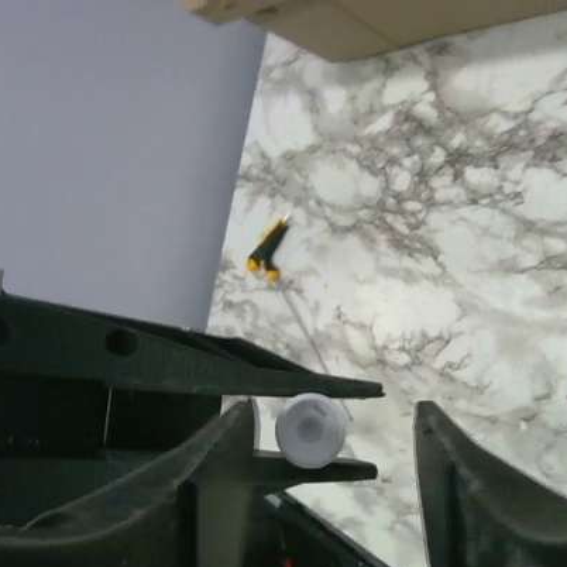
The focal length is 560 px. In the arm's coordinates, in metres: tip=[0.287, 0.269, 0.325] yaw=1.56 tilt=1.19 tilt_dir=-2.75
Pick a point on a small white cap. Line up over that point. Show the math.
Small white cap: at (312, 426)
Where the gripper would land: (336, 415)
Error right in the image ≈ -0.005 m
Error up in the image ≈ -0.003 m
Image right, in the arm's axes = (cos(yaw), sin(yaw)) = (cos(1.56), sin(1.56)) = (0.011, 1.000)
Image up, in the arm's axes = (-sin(yaw), cos(yaw)) = (-1.000, 0.011)
Move = error right * image right + error up * image up = -0.005 * (0.011, 1.000) + (-0.003) * (-1.000, 0.011) = (0.003, -0.005) m
Target = tip + move = (0.287, 0.269) + (0.003, -0.005) = (0.290, 0.264) m
Length of the move = sqrt(0.003^2 + (-0.005)^2) = 0.006 m
Lined up to begin with (within 0.02 m)? 0.006 < 0.02, so yes
